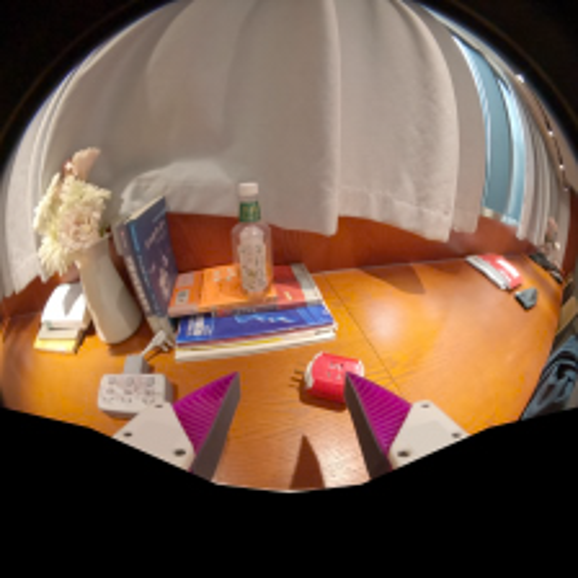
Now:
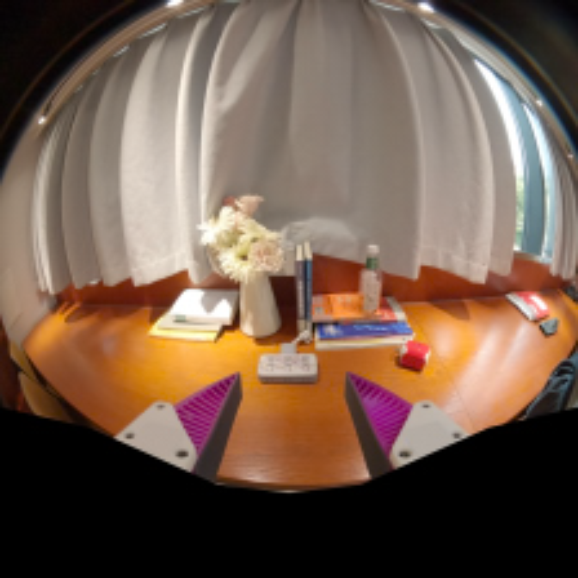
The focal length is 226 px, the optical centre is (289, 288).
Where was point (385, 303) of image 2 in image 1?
[290, 275]
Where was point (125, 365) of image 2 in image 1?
out of view
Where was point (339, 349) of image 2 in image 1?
[210, 359]
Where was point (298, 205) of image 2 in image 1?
[151, 149]
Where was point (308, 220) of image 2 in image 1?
[165, 167]
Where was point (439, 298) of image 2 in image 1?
[376, 262]
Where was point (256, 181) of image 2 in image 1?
[105, 133]
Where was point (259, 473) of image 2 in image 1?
out of view
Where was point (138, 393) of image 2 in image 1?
out of view
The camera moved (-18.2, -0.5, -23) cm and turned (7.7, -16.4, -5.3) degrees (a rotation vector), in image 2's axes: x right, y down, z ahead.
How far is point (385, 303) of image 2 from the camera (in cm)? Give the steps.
Same point in image 1: (290, 275)
Lens distortion: too large to triangulate
Depth by eye ≈ 71.8 cm
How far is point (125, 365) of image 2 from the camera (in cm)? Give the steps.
Same point in image 1: out of view, so can't triangulate
Depth by eye ≈ 54.0 cm
